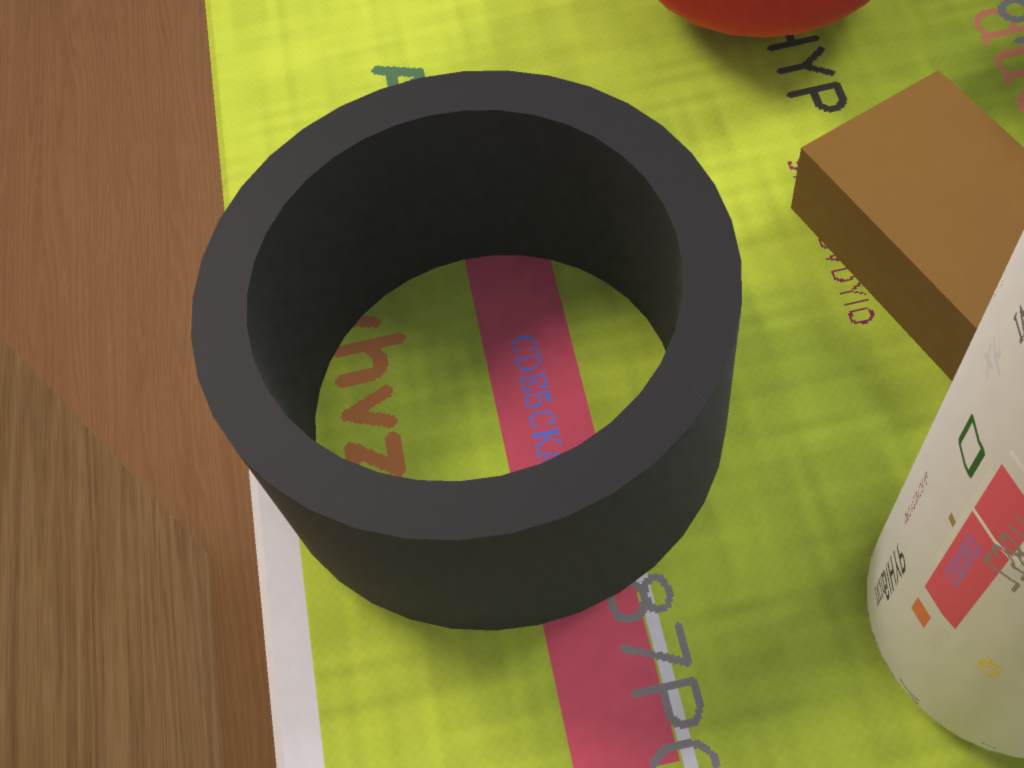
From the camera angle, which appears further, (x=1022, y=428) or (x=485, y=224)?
(x=485, y=224)

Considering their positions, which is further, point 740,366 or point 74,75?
point 74,75

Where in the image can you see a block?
(919,209)

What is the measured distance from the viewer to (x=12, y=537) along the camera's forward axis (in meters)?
0.708

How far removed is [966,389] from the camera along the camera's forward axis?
14.6cm

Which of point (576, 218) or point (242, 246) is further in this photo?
point (576, 218)

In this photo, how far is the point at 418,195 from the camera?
241mm

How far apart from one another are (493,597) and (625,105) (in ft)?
0.305

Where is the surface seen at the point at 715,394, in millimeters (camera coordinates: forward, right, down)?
(190, 33, 2)

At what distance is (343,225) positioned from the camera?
0.234 metres

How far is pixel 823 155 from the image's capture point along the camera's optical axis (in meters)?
0.241

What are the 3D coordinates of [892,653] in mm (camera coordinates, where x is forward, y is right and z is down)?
(202, 65, 46)

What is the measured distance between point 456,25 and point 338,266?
90mm

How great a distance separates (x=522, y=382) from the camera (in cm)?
24.7

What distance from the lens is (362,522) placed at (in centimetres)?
18.3

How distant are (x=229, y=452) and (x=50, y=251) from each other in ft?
1.141

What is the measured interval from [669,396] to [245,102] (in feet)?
0.515

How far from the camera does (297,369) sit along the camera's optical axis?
9.28 inches
